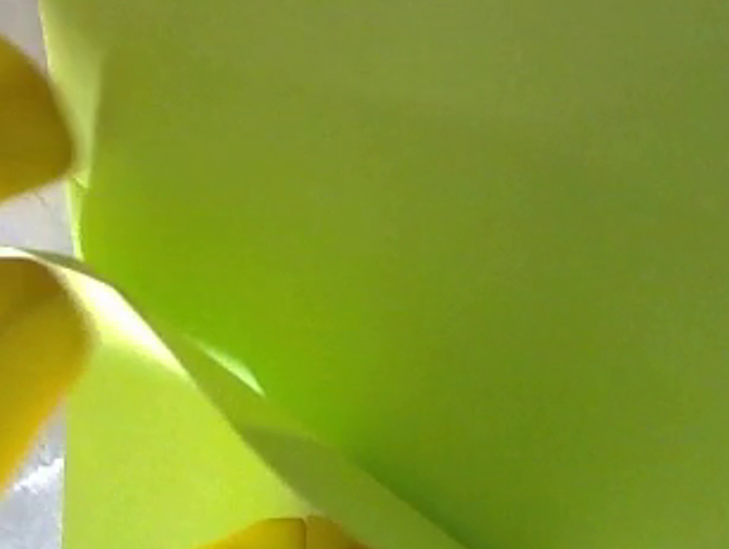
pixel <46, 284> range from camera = 7 cm
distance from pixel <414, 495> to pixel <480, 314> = 2 cm
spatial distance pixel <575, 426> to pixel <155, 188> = 5 cm
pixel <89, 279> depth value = 10 cm
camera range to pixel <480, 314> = 7 cm
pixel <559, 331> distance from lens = 6 cm
